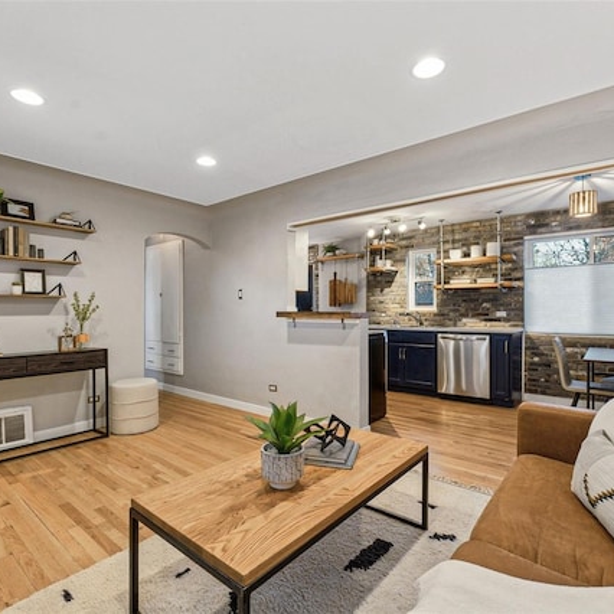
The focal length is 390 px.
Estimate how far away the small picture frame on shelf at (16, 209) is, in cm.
355.3
